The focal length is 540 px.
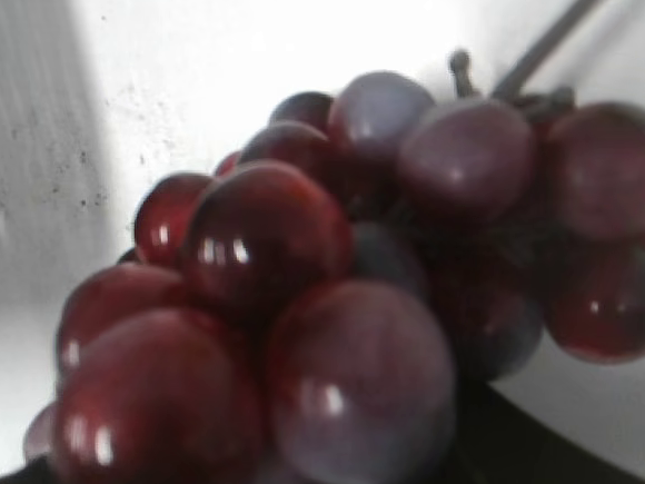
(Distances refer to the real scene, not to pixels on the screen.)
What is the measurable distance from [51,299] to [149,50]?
2.97 inches

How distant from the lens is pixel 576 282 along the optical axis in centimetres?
8.8

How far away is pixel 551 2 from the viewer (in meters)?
0.100

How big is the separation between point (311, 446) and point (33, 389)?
13.4 cm

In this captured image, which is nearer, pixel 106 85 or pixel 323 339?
pixel 323 339

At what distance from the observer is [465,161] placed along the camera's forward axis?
0.078m

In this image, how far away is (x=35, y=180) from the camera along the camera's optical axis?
147 millimetres

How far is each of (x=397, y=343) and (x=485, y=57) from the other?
0.067 meters

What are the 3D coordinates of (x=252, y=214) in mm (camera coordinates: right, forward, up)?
(-9, 69, 4)

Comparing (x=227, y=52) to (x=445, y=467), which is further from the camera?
(x=227, y=52)

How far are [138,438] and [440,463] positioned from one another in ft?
0.113

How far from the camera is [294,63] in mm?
117

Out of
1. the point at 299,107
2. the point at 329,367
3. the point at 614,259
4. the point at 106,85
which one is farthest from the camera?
the point at 106,85

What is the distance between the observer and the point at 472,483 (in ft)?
0.200

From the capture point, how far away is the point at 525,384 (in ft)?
0.383

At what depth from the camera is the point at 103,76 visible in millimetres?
133

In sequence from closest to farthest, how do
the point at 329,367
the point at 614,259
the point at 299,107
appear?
the point at 329,367
the point at 614,259
the point at 299,107

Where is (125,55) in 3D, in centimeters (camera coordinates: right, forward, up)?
(-4.7, 13.0, 4.5)

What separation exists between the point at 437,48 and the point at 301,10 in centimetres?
3.0

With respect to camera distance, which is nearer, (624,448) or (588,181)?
(588,181)

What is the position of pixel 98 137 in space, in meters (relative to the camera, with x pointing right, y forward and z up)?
(-0.057, 0.137, 0.026)

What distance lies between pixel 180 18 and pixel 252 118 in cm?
2.8

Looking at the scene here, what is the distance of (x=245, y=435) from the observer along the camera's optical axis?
6.2 centimetres
